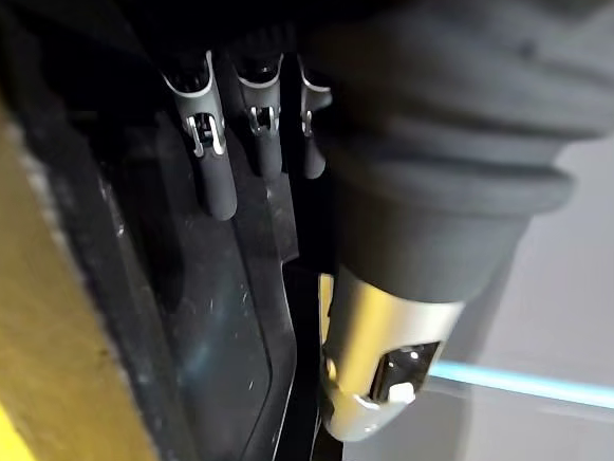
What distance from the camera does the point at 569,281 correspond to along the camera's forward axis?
55.3 cm

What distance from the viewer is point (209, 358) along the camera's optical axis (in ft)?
0.336

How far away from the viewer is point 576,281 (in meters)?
0.550

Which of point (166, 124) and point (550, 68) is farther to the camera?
point (166, 124)

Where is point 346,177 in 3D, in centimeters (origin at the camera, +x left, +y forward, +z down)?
(-0.7, 5.9, -1.0)

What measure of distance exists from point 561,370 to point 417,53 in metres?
0.771

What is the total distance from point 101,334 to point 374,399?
0.067 meters

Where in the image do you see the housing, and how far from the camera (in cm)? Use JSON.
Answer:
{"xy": [211, 335], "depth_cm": 10.4}

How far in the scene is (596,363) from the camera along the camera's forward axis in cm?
57.4

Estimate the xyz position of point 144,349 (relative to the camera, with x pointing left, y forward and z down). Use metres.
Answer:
(0.032, 0.063, 0.024)

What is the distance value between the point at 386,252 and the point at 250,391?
10.3 cm

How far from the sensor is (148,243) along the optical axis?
76 mm

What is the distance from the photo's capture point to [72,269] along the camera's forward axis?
0.167ft

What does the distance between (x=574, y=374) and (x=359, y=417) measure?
2.374ft

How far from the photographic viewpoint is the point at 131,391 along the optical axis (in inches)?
2.40

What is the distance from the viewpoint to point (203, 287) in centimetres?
10.1

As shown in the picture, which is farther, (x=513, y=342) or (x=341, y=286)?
(x=513, y=342)

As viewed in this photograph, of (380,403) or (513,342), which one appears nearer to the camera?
(380,403)
